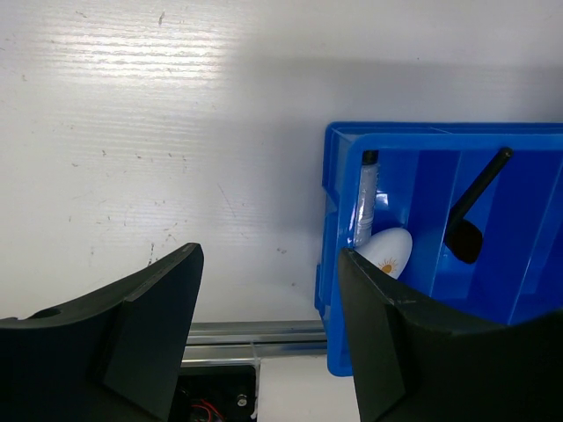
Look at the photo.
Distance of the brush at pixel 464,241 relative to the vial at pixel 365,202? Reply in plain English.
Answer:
Straight-line distance, the vial at pixel 365,202 to the brush at pixel 464,241: 9.8 cm.
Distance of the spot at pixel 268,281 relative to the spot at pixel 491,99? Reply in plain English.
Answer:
Straight-line distance, the spot at pixel 491,99 to the spot at pixel 268,281: 25.8 cm.
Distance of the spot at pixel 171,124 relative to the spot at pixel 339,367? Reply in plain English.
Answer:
Straight-line distance, the spot at pixel 339,367 to the spot at pixel 171,124: 23.7 cm.
